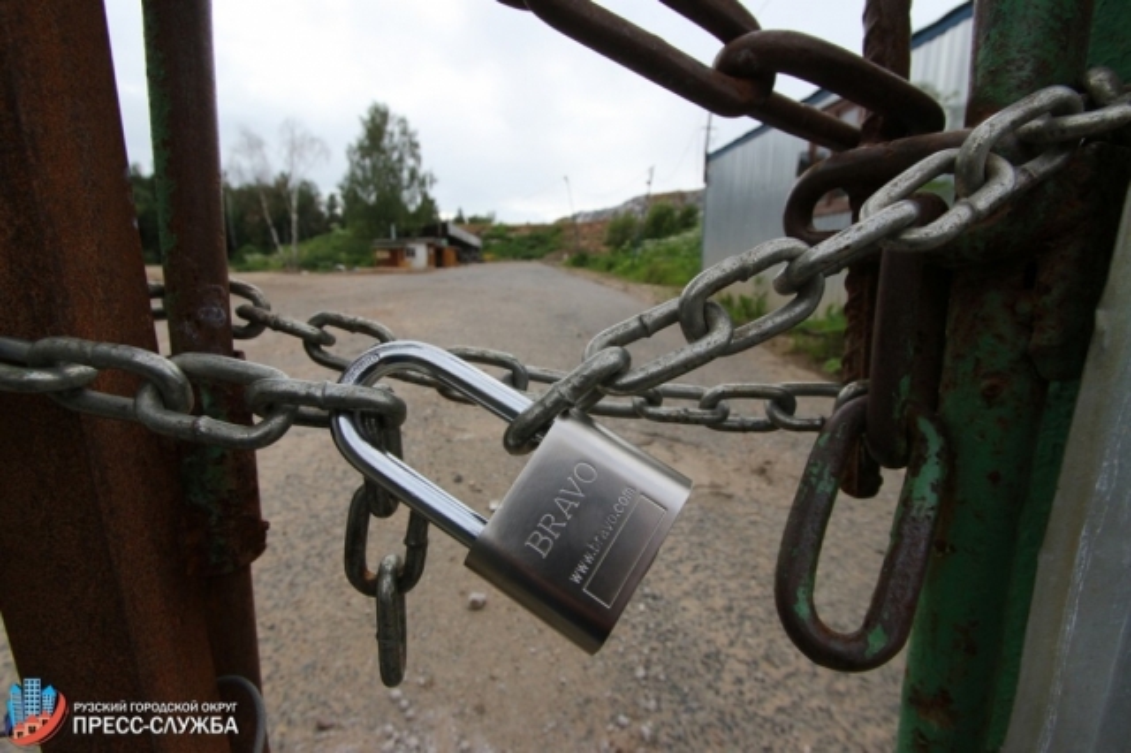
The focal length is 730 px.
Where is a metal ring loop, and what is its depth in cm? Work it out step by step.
Position in the image: (898, 554)
Edges: (831, 667), (866, 402)
Apparent size = √((866 − 831)² + (667 − 402)²) = 267 px
Real size ≈ 9.0 cm
Distance = focal length × real size ÷ apparent size = 730 × 9.0 ÷ 267 = 24.6 cm
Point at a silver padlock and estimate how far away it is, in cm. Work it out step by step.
Position in the image: (543, 511)
Edges: (345, 373), (642, 575)
Apparent size = √((642 − 345)² + (575 − 373)²) = 359 px
Real size ≈ 11.9 cm
Distance = focal length × real size ÷ apparent size = 730 × 11.9 ÷ 359 = 24.2 cm
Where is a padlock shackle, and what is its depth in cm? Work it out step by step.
Position in the image: (394, 465)
Edges: (407, 342), (447, 534)
Apparent size = √((447 − 407)² + (534 − 342)²) = 196 px
Real size ≈ 6.6 cm
Distance = focal length × real size ÷ apparent size = 730 × 6.6 ÷ 196 = 24.6 cm
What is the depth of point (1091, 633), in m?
0.242
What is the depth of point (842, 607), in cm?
34.1
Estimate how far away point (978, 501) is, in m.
0.248
